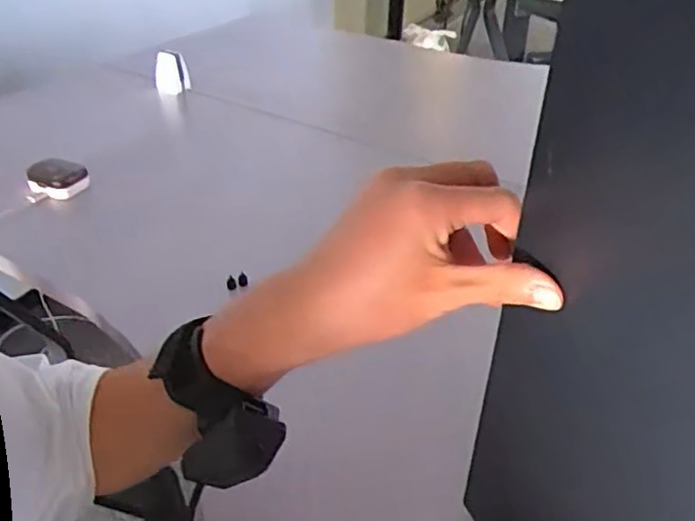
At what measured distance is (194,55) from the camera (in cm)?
141.5

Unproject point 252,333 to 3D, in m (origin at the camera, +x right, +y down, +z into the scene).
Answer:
(-0.050, 0.038, 0.345)

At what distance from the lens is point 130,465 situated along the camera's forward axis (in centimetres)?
43.5

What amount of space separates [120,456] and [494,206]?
0.29m

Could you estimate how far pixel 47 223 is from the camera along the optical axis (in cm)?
99.9

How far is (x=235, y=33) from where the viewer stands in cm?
142.2

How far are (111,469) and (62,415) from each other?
5.0 centimetres

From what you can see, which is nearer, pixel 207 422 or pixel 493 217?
pixel 493 217

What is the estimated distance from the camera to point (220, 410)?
36.5 cm

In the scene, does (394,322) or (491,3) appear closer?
(394,322)

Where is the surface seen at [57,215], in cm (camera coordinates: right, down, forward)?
(-44.3, -6.9, 101.3)

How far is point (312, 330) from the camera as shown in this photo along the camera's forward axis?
325mm

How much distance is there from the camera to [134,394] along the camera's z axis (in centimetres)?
42.3

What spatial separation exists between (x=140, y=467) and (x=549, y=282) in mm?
293

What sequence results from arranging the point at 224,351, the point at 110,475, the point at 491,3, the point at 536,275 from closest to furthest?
1. the point at 536,275
2. the point at 224,351
3. the point at 110,475
4. the point at 491,3

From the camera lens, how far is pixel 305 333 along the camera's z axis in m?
0.33

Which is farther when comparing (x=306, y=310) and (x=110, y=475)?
(x=110, y=475)

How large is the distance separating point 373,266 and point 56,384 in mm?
240

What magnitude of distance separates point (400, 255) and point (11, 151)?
115.3 cm

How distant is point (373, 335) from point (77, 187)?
0.60m

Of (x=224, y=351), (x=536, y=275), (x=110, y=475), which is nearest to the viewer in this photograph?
(x=536, y=275)

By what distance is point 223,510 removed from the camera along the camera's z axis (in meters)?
0.45

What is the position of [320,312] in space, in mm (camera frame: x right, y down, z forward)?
(-13, 25, 319)
